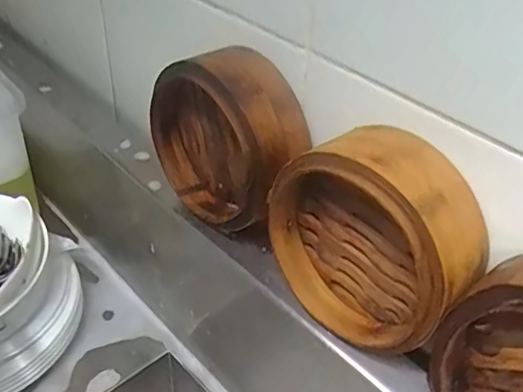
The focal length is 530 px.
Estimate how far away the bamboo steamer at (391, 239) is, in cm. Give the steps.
Edges: (376, 124), (376, 351)
Actual size: about 15.5 cm
Size in pixels = 351 - 124 = 227 px
Depth = focal length * actual size / size in pixels = 530 * 15.5 / 227 = 36.2 cm
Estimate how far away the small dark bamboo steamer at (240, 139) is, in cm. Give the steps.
Edges: (183, 59), (263, 219)
Actual size: about 14.7 cm
Size in pixels = sqrt((263 - 183)^2 + (219 - 59)^2) = 179 px
Depth = focal length * actual size / size in pixels = 530 * 14.7 / 179 = 43.5 cm
